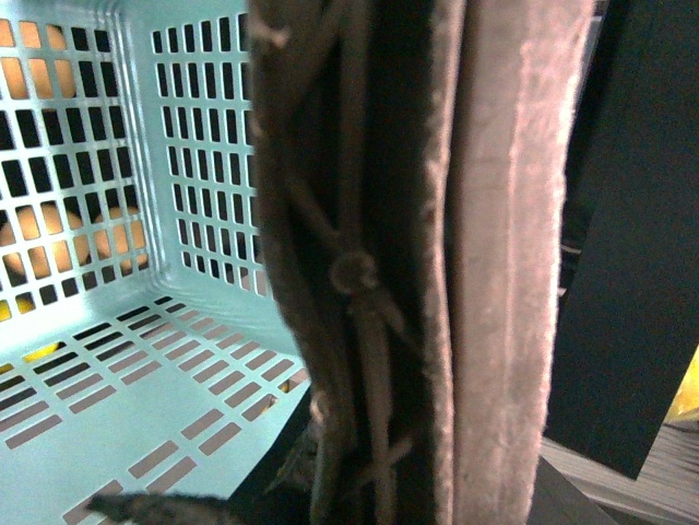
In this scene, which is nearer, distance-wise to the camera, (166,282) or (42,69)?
(42,69)

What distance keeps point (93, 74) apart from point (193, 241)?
12.4 cm

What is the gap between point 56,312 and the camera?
0.29 metres

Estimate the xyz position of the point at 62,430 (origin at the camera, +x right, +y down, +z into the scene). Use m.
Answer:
(-0.154, 0.086, 0.232)

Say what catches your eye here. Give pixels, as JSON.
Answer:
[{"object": "brownish-mauve handle", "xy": [492, 275]}]

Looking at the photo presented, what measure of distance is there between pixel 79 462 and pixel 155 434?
3.6 centimetres

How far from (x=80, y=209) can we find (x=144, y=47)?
11.4 cm

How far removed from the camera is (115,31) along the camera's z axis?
276 millimetres

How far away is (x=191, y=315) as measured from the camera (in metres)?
0.33

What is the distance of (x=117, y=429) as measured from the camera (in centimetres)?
23.5

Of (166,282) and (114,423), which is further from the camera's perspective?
(166,282)

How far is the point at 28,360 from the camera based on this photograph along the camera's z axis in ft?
0.91

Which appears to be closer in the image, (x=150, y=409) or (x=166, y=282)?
(x=150, y=409)

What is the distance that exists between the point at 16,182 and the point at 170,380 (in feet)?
0.49

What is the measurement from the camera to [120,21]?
0.898ft

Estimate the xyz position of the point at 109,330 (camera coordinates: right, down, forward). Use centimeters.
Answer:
(-16.9, 4.3, 30.5)

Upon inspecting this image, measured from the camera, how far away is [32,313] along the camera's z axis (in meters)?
0.28

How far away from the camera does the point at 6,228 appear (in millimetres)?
261
